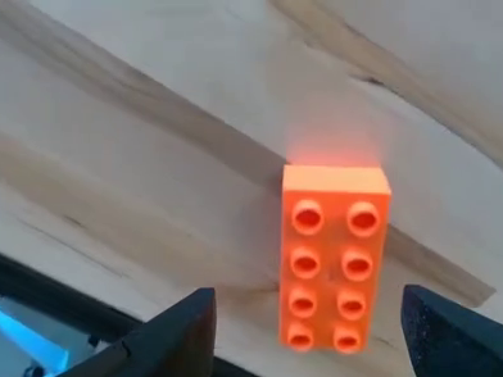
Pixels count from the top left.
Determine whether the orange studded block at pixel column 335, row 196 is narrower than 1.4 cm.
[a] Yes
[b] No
b

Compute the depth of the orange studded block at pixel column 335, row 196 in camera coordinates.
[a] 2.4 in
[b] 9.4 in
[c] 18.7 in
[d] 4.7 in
d

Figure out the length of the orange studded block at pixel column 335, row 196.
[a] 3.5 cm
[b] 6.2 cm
b

